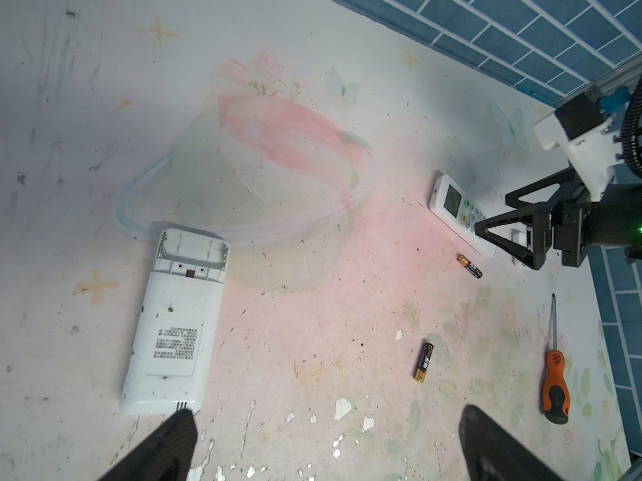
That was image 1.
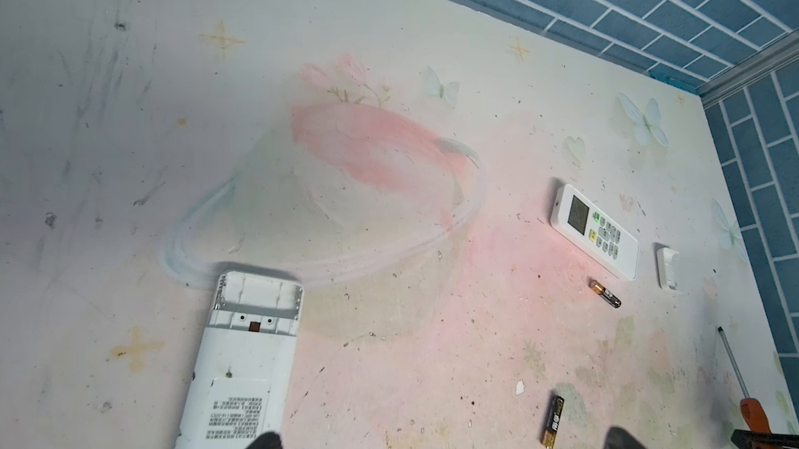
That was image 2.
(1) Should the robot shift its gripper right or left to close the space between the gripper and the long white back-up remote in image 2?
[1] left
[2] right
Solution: 2
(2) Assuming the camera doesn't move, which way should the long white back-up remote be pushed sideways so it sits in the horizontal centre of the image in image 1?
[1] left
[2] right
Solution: 2
